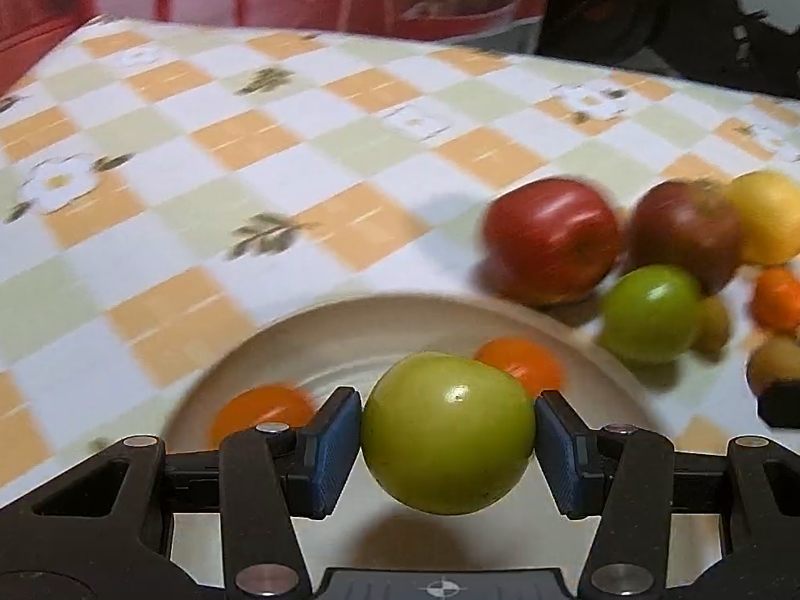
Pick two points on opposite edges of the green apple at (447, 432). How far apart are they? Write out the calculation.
Physical size: about 4.1 cm
Edge pixels: (435, 515), (459, 355)
Size in pixels = sqrt((459 - 435)^2 + (515 - 355)^2) = 162 px
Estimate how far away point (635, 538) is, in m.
0.068
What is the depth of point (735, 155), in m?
0.447
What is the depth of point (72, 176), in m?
0.319
